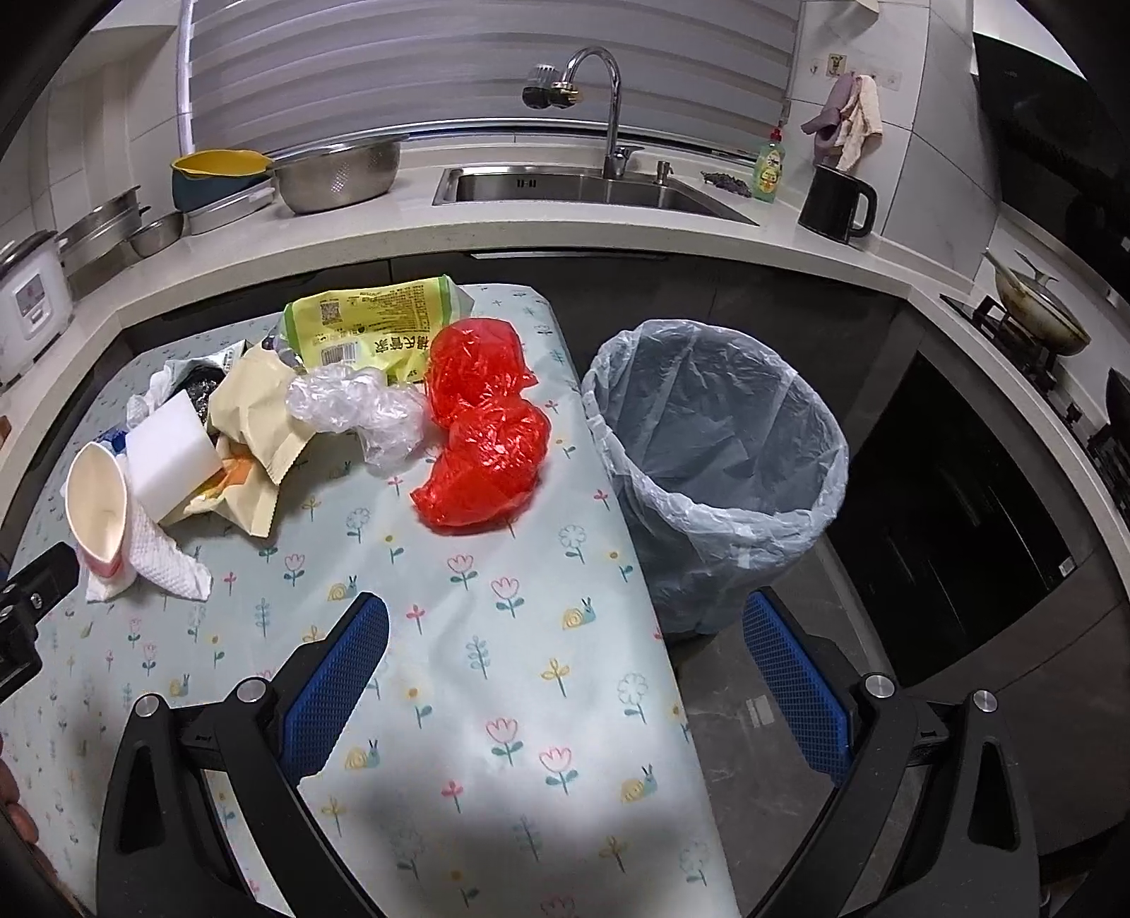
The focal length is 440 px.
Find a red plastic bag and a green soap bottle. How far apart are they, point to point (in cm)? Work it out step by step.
Red plastic bag: at (484, 476), depth ~ 24.0 cm
Green soap bottle: at (770, 160), depth ~ 82.1 cm
Gap in the image plane ~ 99.0 cm
Depth gap = 82.1 - 24.0 = 58.1 cm
Total distance = sqrt(gap in the image plane**2 + depth gap**2) = sqrt(99.0**2 + 58.1**2) = 114.8 cm
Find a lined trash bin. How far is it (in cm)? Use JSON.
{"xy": [724, 454], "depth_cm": 50.8}
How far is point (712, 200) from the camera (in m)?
0.778
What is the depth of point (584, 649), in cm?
21.6
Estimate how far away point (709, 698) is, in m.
0.873
